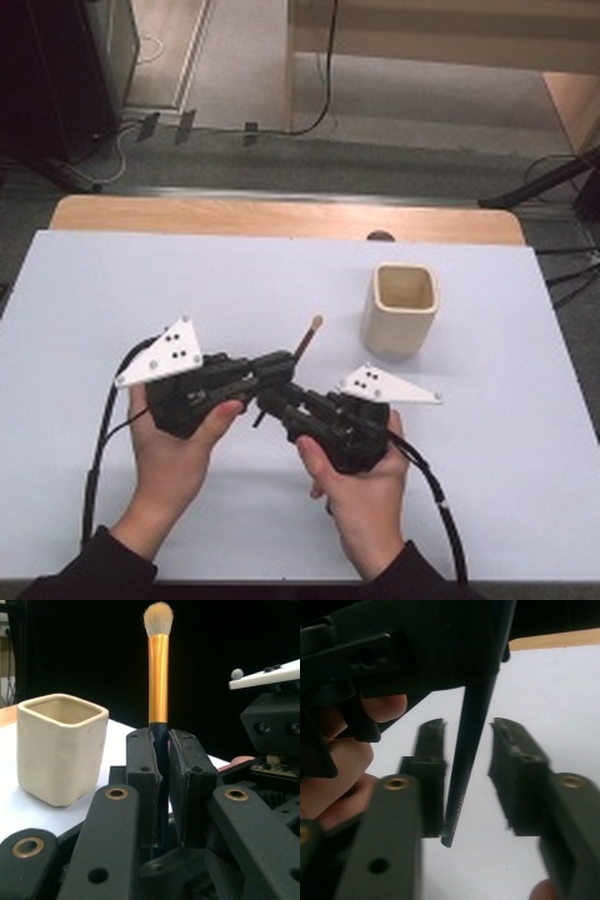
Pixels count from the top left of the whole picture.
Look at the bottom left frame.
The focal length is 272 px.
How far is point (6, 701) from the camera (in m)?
1.848
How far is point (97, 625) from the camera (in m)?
1.030
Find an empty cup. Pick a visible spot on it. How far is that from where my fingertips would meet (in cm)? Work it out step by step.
Where the fingertips would meet: pixel (156, 755), depth ≈ 11.2 cm
Empty cup: pixel (62, 746), depth ≈ 27.5 cm
Forward = object depth - fingertip depth = 27.5 - 11.2 = 16.3 cm
Right of the fingertips ≈ -8.1 cm
Down from the fingertips ≈ -0.5 cm
Straight-line distance = √(forward² + right² + down²) = √(16.3² + (-8.1)² + (-0.5)²) = 18.2 cm
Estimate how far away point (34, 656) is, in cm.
140.4
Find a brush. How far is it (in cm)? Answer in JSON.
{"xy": [156, 669], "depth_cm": 11.0}
